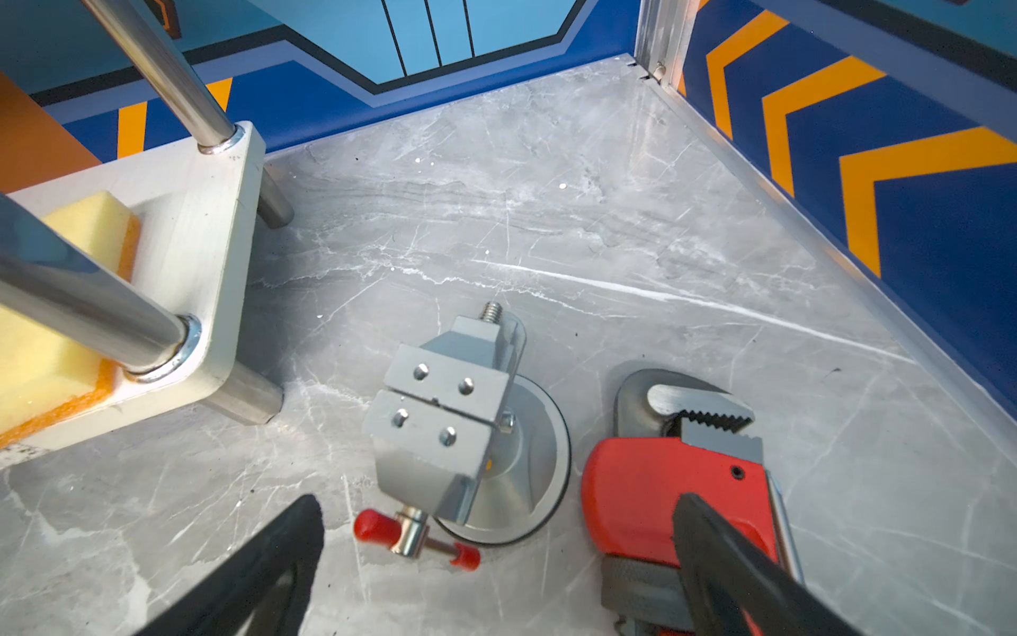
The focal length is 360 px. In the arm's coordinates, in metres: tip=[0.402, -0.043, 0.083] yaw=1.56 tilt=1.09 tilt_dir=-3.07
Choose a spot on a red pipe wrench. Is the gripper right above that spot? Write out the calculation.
Red pipe wrench: pixel (649, 496)
Going straight down, the gripper lands at: (517, 536)
Error right in the image ≈ 0.052 m
Error up in the image ≈ 0.010 m
Image right, in the arm's axes = (cos(yaw), sin(yaw)) = (cos(1.56), sin(1.56)) = (0.011, 1.000)
Image up, in the arm's axes = (-sin(yaw), cos(yaw)) = (-1.000, 0.011)
Move = error right * image right + error up * image up = 0.052 * (0.011, 1.000) + 0.010 * (-1.000, 0.011) = (-0.009, 0.052) m
Target = tip + move = (0.402, -0.043) + (-0.009, 0.052) = (0.393, 0.009) m
Distance to move = sqrt((-0.009)^2 + 0.052^2) = 0.053 m
Lined up (within 0.02 m)? 0.053 >= 0.02, so no
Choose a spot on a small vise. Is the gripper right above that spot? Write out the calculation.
Small vise: pixel (440, 419)
Going straight down, the gripper lands at: (517, 536)
Error right in the image ≈ -0.012 m
Error up in the image ≈ 0.021 m
Image right, in the arm's axes = (cos(yaw), sin(yaw)) = (cos(1.56), sin(1.56)) = (0.011, 1.000)
Image up, in the arm's axes = (-sin(yaw), cos(yaw)) = (-1.000, 0.011)
Move = error right * image right + error up * image up = -0.012 * (0.011, 1.000) + 0.021 * (-1.000, 0.011) = (-0.021, -0.012) m
Target = tip + move = (0.402, -0.043) + (-0.021, -0.012) = (0.381, -0.055) m
Distance to move = sqrt((-0.021)^2 + (-0.012)^2) = 0.024 m
Lined up (within 0.02 m)? 0.024 >= 0.02, so no
